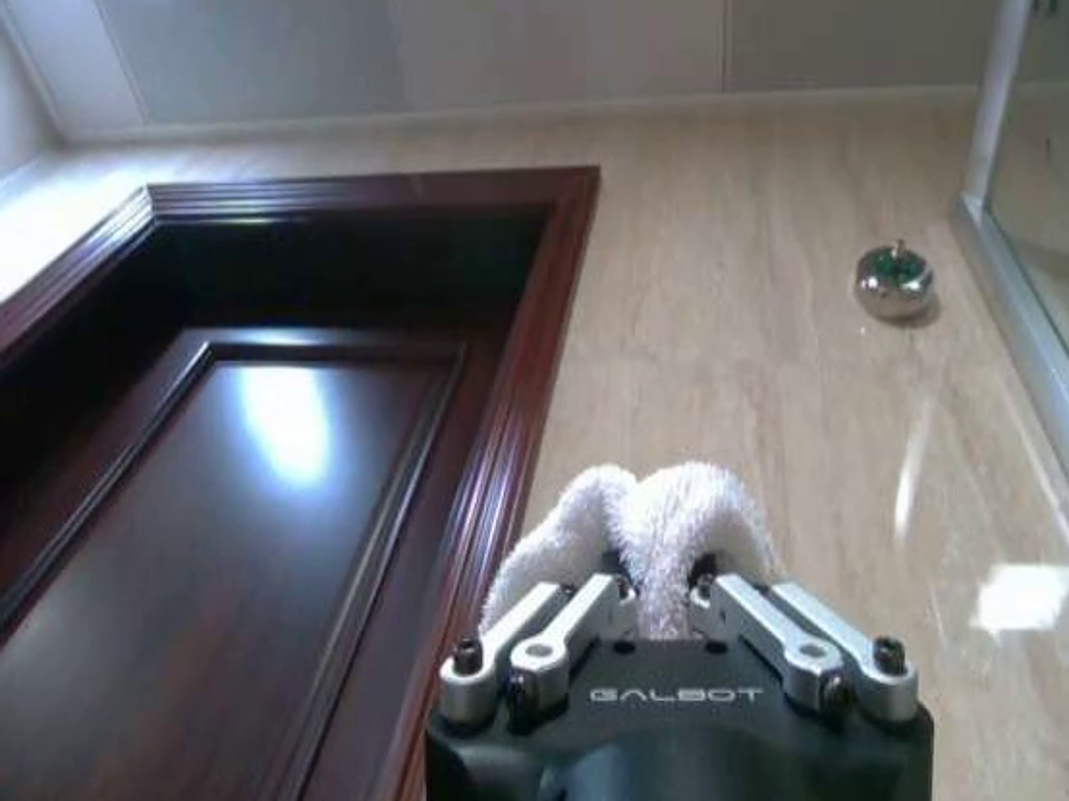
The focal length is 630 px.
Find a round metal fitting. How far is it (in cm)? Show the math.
Position in the image: (894, 278)
Edges: (855, 281), (932, 281)
Apparent size = 932 - 855 = 77 px
Physical size ≈ 8.9 cm
Depth = focal length * physical size / apparent size = 630 * 8.9 / 77 = 72.8 cm
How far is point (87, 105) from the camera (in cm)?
134.4
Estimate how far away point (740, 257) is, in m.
0.86
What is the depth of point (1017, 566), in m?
0.53
